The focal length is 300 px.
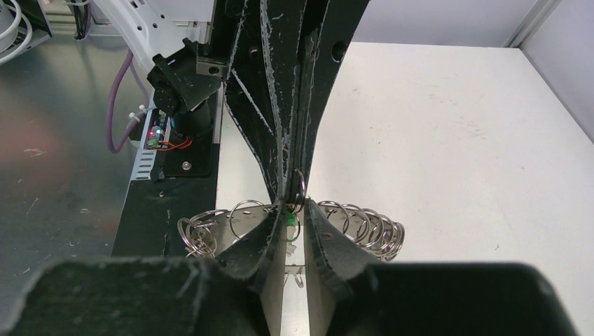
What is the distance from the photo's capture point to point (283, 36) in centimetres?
13.9

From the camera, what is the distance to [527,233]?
17.90 inches

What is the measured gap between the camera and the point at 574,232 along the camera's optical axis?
464 mm

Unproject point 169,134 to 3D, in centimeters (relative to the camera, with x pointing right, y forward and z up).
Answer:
(-20.7, 48.8, 5.9)

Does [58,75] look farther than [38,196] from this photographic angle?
Yes

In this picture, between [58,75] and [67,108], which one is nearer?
[67,108]

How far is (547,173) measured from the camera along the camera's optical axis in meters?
0.52

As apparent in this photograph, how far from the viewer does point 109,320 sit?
0.03m

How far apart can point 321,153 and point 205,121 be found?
0.20 metres

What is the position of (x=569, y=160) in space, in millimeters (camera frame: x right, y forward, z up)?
(492, 541, 18)

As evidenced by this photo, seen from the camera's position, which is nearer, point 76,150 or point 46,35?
point 76,150

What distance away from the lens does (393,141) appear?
20.90 inches

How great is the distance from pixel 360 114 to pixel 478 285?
0.55 metres

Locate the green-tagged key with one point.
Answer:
(290, 219)

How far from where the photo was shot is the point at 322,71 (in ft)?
0.50

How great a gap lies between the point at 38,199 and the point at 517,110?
83.9 cm

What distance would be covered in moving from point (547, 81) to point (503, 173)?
13.07 inches

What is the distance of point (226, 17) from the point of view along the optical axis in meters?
0.16
